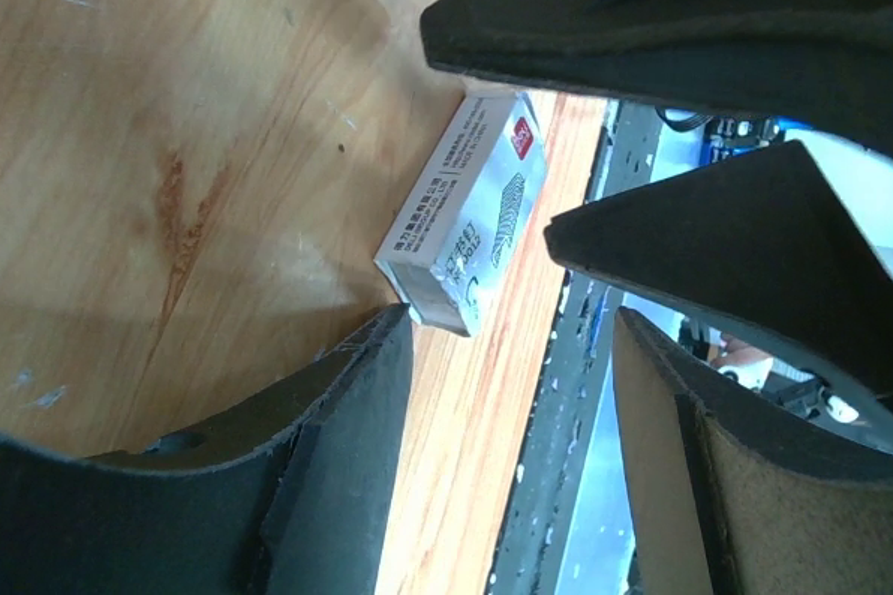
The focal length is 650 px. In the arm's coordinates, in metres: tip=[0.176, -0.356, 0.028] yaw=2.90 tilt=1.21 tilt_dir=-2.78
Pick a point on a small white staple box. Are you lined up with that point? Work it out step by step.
Small white staple box: at (459, 228)
Spot straight below the gripper: (510, 317)
Offset right in the image ≈ -0.008 m
Offset up in the image ≈ 0.023 m
Image right, in the arm's axes = (cos(yaw), sin(yaw)) = (cos(2.90), sin(2.90)) = (-0.971, 0.239)
Image up, in the arm's axes = (-sin(yaw), cos(yaw)) = (-0.239, -0.971)
Move = offset right × image right + offset up × image up = -0.008 × (-0.971, 0.239) + 0.023 × (-0.239, -0.971) = (0.002, -0.024) m
Goal = tip + move = (0.176, -0.356) + (0.002, -0.024) = (0.178, -0.380) m
Length of the move = √(0.002² + (-0.024)²) = 0.024 m
Lined up (within 0.02 m)? 0.024 ≥ 0.02, so no
